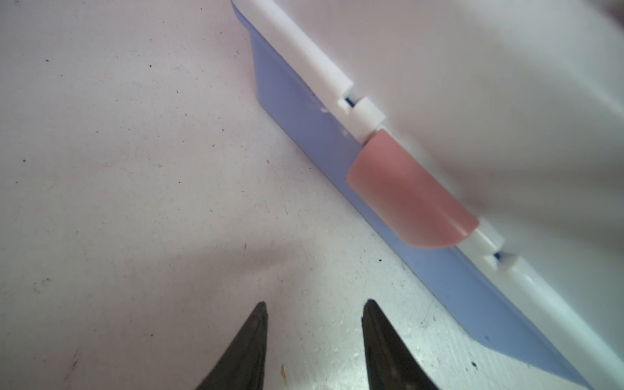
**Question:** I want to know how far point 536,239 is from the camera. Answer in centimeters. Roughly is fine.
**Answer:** 7

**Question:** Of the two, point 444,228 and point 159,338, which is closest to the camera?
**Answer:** point 444,228

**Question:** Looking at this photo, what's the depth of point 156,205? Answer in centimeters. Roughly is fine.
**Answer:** 14

